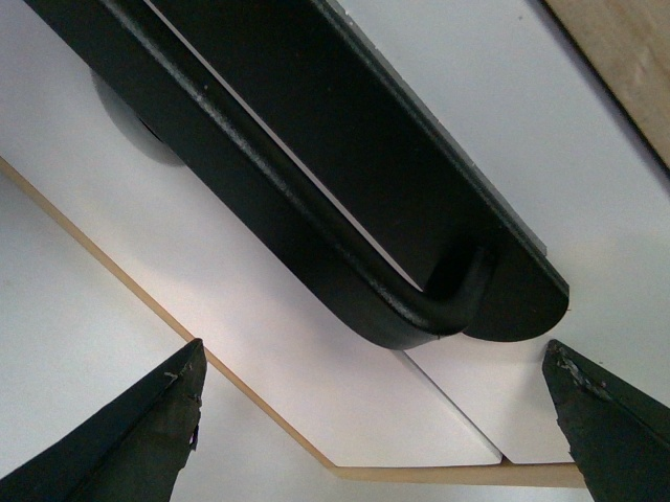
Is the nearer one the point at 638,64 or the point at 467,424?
the point at 638,64

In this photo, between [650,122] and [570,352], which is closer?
[650,122]

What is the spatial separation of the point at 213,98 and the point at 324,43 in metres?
0.020

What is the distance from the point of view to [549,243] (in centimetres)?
8.4

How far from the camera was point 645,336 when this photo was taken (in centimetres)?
8.5

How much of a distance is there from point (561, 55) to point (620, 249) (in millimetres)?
38

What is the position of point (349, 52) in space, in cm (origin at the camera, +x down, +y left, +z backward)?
(-3.3, -0.2, -6.7)

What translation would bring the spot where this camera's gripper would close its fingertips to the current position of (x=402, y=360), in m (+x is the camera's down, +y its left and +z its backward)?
(0.010, -0.013, -0.029)

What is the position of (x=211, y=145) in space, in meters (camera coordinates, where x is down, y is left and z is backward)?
(-0.018, 0.020, -0.067)

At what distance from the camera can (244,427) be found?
0.213m

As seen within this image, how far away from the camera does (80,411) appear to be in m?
0.180

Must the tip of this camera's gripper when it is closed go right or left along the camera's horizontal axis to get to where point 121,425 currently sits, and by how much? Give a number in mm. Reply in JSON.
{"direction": "left", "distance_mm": 44}

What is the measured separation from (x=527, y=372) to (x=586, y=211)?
0.161 feet

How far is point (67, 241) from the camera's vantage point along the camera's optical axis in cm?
20.5

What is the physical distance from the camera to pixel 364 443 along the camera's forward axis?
0.191 metres

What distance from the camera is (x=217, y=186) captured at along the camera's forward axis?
0.072 m

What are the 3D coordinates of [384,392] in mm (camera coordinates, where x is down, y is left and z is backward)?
(48, -17, -146)

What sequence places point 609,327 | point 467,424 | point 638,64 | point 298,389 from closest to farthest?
1. point 638,64
2. point 609,327
3. point 467,424
4. point 298,389

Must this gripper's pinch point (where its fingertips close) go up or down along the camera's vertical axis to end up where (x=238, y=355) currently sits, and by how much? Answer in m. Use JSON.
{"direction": "down", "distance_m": 0.025}

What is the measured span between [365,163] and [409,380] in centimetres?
8.1

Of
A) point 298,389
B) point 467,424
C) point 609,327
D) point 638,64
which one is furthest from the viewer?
point 298,389

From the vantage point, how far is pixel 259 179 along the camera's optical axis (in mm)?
66

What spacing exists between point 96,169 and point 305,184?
0.397ft

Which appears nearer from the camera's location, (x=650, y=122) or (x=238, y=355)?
(x=650, y=122)

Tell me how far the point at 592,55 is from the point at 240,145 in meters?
0.055

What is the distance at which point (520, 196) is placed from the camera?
0.265 feet

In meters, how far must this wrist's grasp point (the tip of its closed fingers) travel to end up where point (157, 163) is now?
0.086
